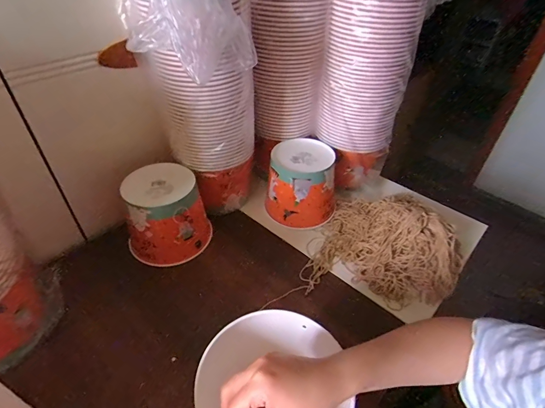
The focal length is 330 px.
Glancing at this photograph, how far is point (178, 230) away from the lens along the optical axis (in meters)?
0.597

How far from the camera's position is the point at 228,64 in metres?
0.482

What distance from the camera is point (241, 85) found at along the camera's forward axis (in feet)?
1.780

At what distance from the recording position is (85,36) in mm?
709

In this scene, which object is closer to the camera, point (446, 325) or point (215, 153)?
point (446, 325)

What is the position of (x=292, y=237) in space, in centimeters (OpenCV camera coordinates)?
(4.1, 7.0, 69.5)

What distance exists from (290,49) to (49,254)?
613 millimetres

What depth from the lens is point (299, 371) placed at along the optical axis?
0.294 metres

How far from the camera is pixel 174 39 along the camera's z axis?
383 millimetres

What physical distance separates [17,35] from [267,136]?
22.29 inches

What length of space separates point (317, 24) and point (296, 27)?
1.54 inches

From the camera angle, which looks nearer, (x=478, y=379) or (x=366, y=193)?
(x=478, y=379)

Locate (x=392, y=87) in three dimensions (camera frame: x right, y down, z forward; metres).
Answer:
(0.236, -0.229, 0.651)

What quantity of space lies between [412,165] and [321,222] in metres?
0.319

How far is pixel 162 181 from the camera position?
24.30 inches

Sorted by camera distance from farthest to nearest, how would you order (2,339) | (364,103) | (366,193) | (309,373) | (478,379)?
(366,193) → (364,103) → (2,339) → (478,379) → (309,373)

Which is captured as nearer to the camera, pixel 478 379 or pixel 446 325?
pixel 478 379

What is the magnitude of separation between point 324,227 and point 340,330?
0.752ft

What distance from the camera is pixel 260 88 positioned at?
673 mm

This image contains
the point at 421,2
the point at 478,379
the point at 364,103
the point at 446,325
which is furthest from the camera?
the point at 364,103

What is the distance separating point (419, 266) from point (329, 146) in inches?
11.94

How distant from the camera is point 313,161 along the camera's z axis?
2.248 feet

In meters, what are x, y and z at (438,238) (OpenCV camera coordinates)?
(0.311, 0.064, 0.620)
